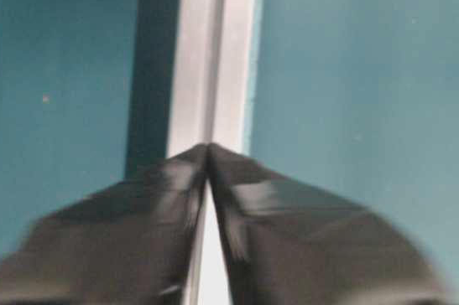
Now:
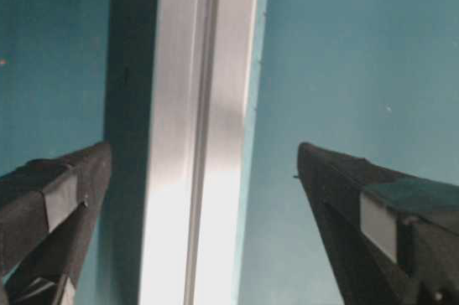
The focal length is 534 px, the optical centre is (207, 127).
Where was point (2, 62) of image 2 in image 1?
[43, 95]
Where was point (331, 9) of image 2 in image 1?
[308, 58]
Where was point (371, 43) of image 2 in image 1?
[341, 86]
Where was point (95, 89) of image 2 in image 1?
[118, 118]
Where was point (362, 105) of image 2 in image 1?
[335, 136]
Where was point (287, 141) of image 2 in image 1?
[274, 164]
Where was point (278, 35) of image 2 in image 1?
[266, 78]
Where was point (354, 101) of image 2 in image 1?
[329, 133]
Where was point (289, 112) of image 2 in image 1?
[276, 141]
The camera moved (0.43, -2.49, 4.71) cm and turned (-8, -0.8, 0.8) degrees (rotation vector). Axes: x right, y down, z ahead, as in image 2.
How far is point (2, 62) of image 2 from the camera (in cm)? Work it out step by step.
In image 1: (43, 95)
Lens distortion: small
With the camera's turn undone = (43, 95) rotated by (8, 0.8, -0.8) degrees = (47, 22)
Shift in x = 47 - 2 = 45 px
Pixels from centre = 47 - 207 = -160 px
Depth = (focal length * move right - pixels from centre * move ahead) / shift = (534 * 0.43 - (-160) * 4.71) / 45 = (229.62 - (-753.6)) / 45 = 983.22 / 45 = 21.8 cm
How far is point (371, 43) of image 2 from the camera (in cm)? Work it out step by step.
In image 1: (341, 86)
Lens distortion: small
With the camera's turn undone = (341, 86) rotated by (8, 0.8, -0.8) degrees = (351, 7)
Shift in y = 7 - 43 = -36 px
Pixels from centre = 7 - 127 = -120 px
Depth = (focal length * move down - pixels from centre * move ahead) / shift = (534 * (-2.49) - (-120) * 4.71) / (-36) = (-1329.66 - (-565.2)) / (-36) = -764.46 / (-36) = 21.2 cm
